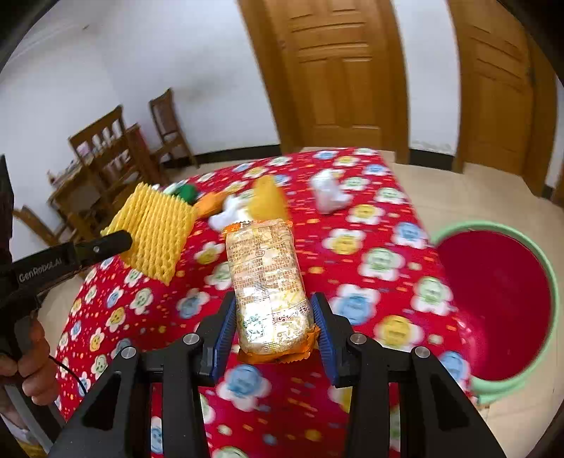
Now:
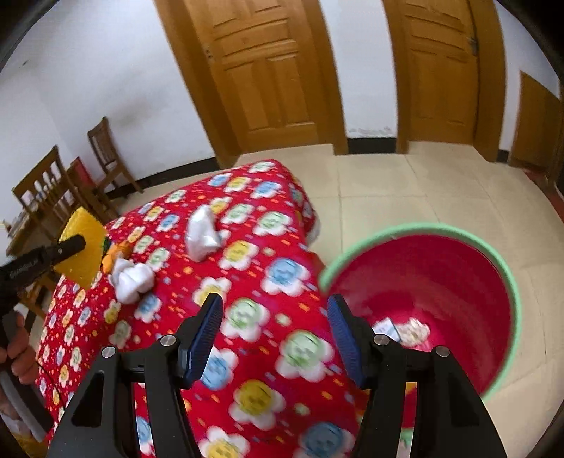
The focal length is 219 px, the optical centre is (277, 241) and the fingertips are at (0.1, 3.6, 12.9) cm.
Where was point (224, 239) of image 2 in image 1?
[349, 200]
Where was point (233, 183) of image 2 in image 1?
[341, 159]
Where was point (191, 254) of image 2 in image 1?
[322, 205]
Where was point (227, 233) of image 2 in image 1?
[350, 196]
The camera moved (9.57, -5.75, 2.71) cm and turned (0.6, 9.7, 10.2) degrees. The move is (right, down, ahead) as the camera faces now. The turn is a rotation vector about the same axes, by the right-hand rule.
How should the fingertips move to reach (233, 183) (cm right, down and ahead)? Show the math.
Match in image 1: (341, 159)
Lens distortion: too large to triangulate
Depth ~ 33.5 cm
Right of the camera ~ -7.0 cm
Down from the camera ~ -9.3 cm
From the fingertips = (right, down, depth) - fingertips = (-7.0, -9.3, 33.5) - (0.1, 3.6, 12.9) = (-7.1, -12.9, 20.6) cm
If I closed now, would that point be between the fingertips? no
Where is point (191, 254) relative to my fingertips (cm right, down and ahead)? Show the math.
Match in image 1: (322, 205)
Lens distortion: too large to triangulate
Depth ~ 22.6 cm
Right of the camera ~ -9.4 cm
Down from the camera ~ 1.4 cm
From the fingertips = (right, down, depth) - fingertips = (-9.4, 1.4, 22.6) - (0.1, 3.6, 12.9) = (-9.5, -2.2, 9.7) cm
If I closed now, would that point be between the fingertips? no
